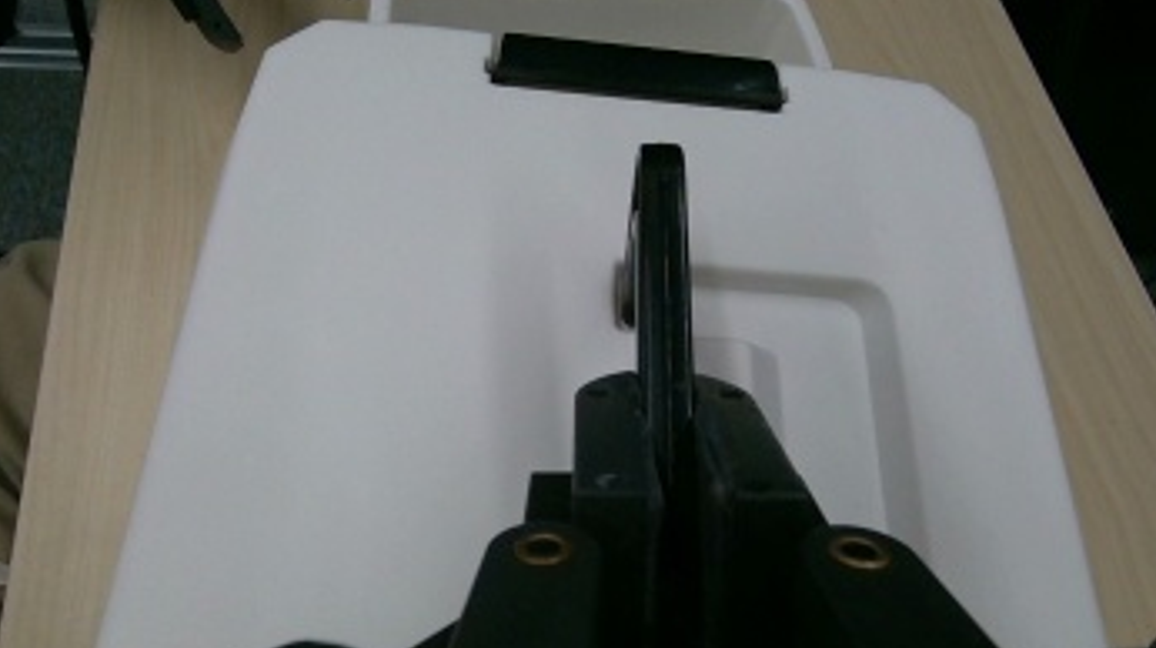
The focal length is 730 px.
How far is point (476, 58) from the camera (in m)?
0.165
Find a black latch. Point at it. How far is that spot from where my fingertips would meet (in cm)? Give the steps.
Where the fingertips would meet: pixel (641, 419), depth ≈ 11.2 cm
Black latch: pixel (639, 71), depth ≈ 16.5 cm
Forward = object depth - fingertip depth = 16.5 - 11.2 = 5.3 cm
Right of the fingertips ≈ 0.4 cm
Down from the fingertips ≈ -7.6 cm
Straight-line distance = sqrt(forward^2 + right^2 + down^2) = sqrt(5.3^2 + 0.4^2 + (-7.6)^2) = 9.3 cm
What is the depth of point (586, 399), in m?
0.096
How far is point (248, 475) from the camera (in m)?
0.109
